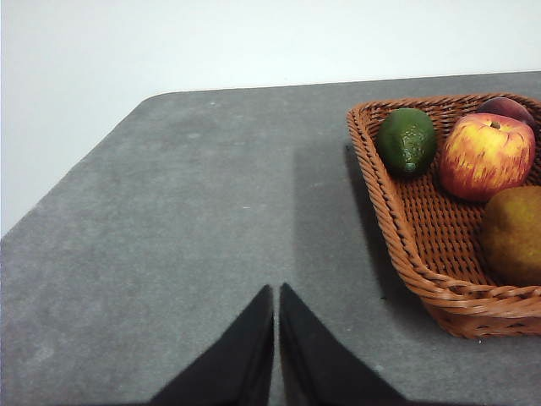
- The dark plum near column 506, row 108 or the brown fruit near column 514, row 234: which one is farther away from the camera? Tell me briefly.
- The dark plum.
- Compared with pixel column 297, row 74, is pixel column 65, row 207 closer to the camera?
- yes
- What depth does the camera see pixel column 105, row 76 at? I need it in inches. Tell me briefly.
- Somewhere near 27.7 inches.
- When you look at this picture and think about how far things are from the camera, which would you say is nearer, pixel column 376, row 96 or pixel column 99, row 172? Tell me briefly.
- Should be pixel column 99, row 172.
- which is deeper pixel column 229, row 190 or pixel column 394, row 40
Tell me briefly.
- Farther: pixel column 394, row 40
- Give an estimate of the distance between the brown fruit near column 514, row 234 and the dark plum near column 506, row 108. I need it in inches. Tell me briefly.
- About 6.7 inches.
